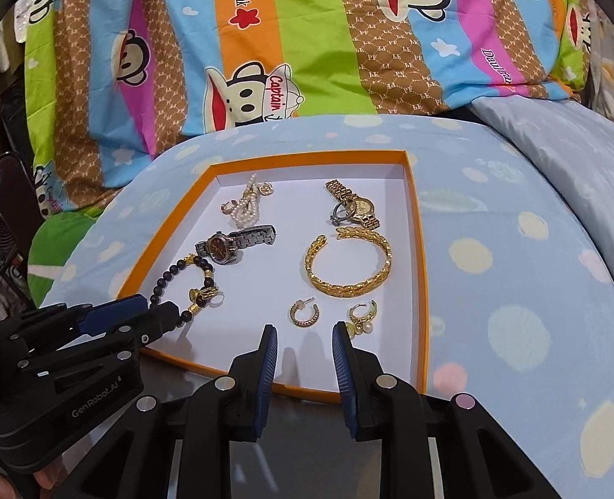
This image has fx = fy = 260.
Is a pearl-drop earring in the frame? Write 1 for yes and 0 for no.
1
Point to a striped cartoon bedsheet. Don't guess: give "can't see it" if it isn't shown.
(x=304, y=47)
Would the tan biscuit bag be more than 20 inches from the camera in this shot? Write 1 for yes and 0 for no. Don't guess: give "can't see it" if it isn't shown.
can't see it
What's the straight distance from the surface at (x=332, y=475) over to the surface at (x=338, y=146)?
They're about 12.9 inches apart.
